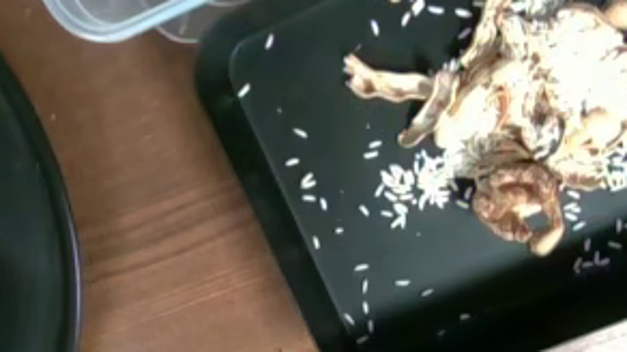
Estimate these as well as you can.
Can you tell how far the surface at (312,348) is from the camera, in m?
0.353 metres
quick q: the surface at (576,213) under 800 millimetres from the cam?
yes
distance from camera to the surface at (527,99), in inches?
12.4 inches
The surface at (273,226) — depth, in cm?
33.1 centimetres
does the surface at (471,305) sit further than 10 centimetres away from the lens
yes
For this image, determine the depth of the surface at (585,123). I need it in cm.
31.6 centimetres
